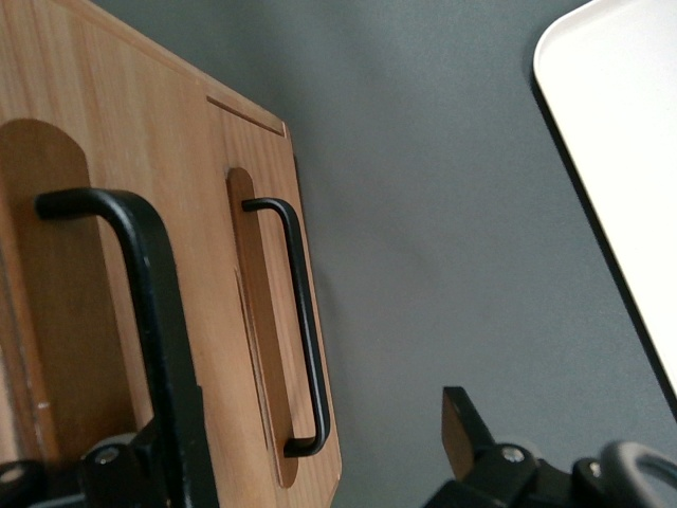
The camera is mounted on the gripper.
<question>How far away from the viewer does the spot at pixel column 383, row 68 sit, in centimeters? Leave out the unit.</question>
<answer>35</answer>
<question>Checking: how far is the black handle at column 147, row 318 from my camera right now, in centimeters? Leave out the unit.</question>
<answer>11</answer>
<question>I want the one farther from the camera, the spot at pixel column 204, row 188 or the spot at pixel column 147, row 429.</question>
<answer>spot at pixel column 204, row 188</answer>
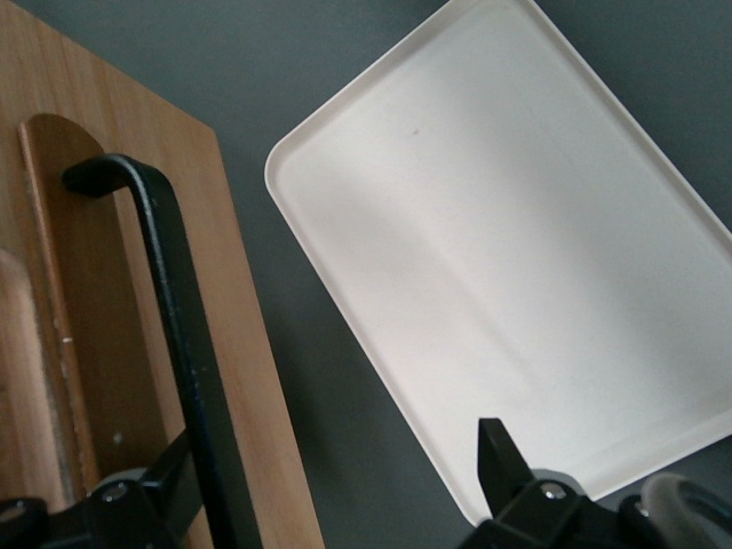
<question>How far away from the viewer does the spot at pixel column 604, row 313 sit, in centimeters? Leave out the unit.</question>
<answer>33</answer>
<question>Checking: how far is the spot at pixel column 188, row 411 from my camera right now, in centimeters? Leave out the unit.</question>
<answer>12</answer>
<question>I want the one farther from the camera, the spot at pixel column 98, row 151 or the spot at pixel column 444, row 146.</question>
<answer>spot at pixel column 444, row 146</answer>
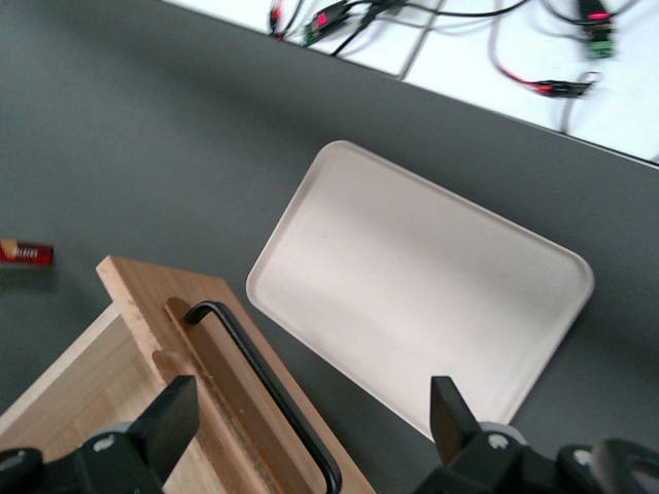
<question>How far away from the viewer does the red box at column 22, row 250 sit, in centimeters? Leave out the unit.</question>
<answer>67</answer>
<question>Checking: how far is the spot at pixel column 531, row 166 from my camera right now, in centimeters? Leave out the unit.</question>
<answer>47</answer>
<question>I want the one farther from the camera, the spot at pixel column 101, row 115 or the spot at pixel column 283, row 341.</question>
<answer>spot at pixel column 101, row 115</answer>
